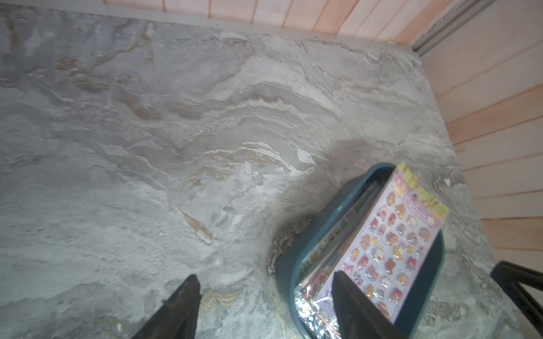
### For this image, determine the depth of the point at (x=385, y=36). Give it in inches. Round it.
18

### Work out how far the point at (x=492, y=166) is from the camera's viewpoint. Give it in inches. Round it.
17

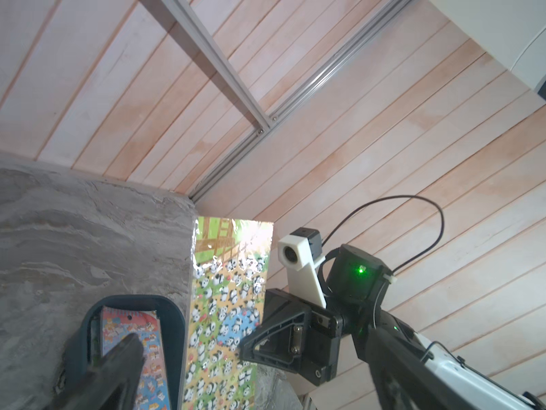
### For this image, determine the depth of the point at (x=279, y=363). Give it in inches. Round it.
9

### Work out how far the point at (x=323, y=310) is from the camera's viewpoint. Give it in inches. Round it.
10

